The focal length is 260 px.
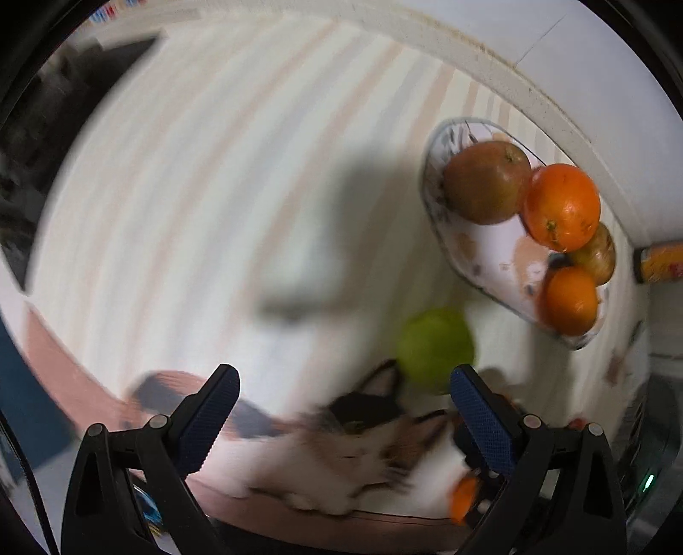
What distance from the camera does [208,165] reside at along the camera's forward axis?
167mm

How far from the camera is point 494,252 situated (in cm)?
18.6

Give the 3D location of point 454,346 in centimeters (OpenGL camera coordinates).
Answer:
(6.6, -3.4, -14.3)

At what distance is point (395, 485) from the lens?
0.18 metres

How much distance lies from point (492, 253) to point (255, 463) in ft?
0.83

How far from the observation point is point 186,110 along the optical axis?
16.4cm

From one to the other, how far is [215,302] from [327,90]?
7.73 inches

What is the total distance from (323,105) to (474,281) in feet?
0.61

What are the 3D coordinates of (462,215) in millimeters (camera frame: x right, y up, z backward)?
(86, 53, -170)

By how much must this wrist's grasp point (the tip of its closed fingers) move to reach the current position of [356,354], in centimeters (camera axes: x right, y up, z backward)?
(0.9, -1.0, -4.8)

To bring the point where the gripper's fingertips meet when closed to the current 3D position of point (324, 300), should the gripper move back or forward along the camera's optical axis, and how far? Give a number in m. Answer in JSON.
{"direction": "forward", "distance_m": 0.046}

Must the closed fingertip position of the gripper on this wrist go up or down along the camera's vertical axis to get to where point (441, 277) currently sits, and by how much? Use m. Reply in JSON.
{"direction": "up", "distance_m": 0.044}

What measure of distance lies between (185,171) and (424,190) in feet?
0.59

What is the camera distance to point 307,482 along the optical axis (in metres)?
0.17

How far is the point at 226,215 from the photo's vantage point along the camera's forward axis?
169mm

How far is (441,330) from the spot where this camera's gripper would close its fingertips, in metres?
0.06

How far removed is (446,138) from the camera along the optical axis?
6.53 inches

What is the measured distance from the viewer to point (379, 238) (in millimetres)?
182

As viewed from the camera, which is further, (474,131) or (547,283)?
(547,283)

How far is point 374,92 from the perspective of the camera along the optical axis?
185 mm

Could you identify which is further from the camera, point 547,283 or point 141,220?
point 547,283

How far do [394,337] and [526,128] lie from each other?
0.29 m

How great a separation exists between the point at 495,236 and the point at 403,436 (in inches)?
6.98

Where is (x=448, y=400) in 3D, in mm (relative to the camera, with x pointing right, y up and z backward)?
(84, -89, -186)
